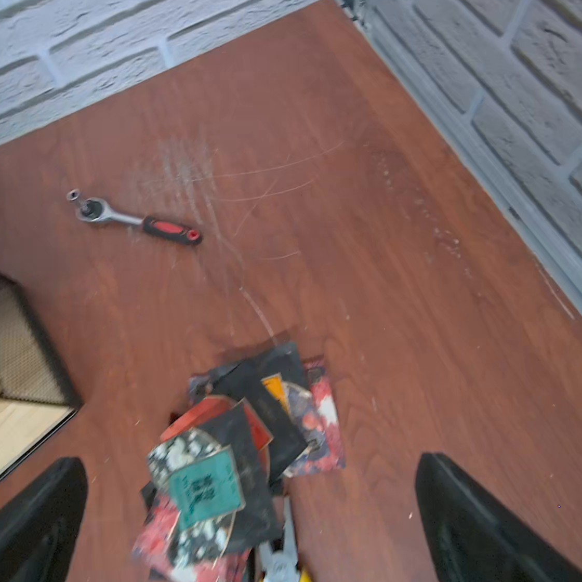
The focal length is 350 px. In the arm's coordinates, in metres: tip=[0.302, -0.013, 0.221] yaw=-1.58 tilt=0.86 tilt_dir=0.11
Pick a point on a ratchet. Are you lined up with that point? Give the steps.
Ratchet: at (94, 211)
Where the gripper would land if it went straight down: (291, 451)
Gap right in the picture ≈ -0.208 m
Gap up in the picture ≈ 0.220 m
Picture right, in the arm's axes = (cos(yaw), sin(yaw)) = (cos(-1.58), sin(-1.58)) = (-0.009, -1.000)
Picture up, in the arm's axes = (-sin(yaw), cos(yaw)) = (1.000, -0.009)
Move = gap right × picture right + gap up × picture up = -0.208 × (-0.009, -1.000) + 0.220 × (1.000, -0.009) = (0.222, 0.206) m
Target = tip + move = (0.302, -0.013) + (0.222, 0.206) = (0.524, 0.193) m
Distance to move = √(0.222² + 0.206²) = 0.303 m
Lined up (within 0.02 m)? 0.303 ≥ 0.02, so no
